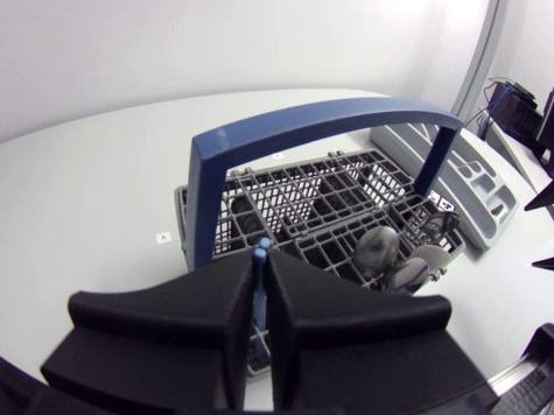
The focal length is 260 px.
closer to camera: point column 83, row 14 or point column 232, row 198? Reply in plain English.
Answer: Point column 232, row 198 is nearer the lens.
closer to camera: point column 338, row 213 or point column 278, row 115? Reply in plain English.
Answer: Point column 278, row 115 is nearer the lens.
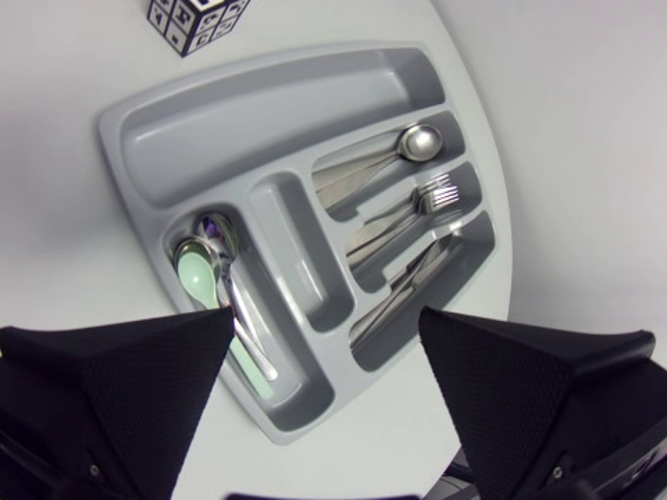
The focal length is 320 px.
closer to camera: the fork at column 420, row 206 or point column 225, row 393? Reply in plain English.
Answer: Point column 225, row 393 is nearer the lens.
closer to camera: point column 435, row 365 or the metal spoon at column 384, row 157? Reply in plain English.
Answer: Point column 435, row 365 is nearer the lens.
